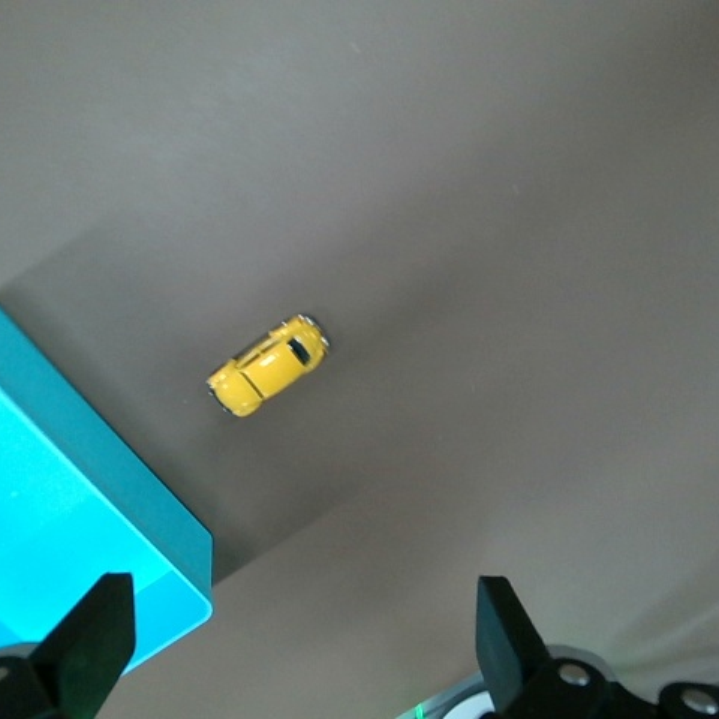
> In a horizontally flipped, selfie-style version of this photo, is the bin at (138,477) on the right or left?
Right
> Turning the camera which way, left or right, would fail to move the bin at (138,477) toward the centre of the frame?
Right
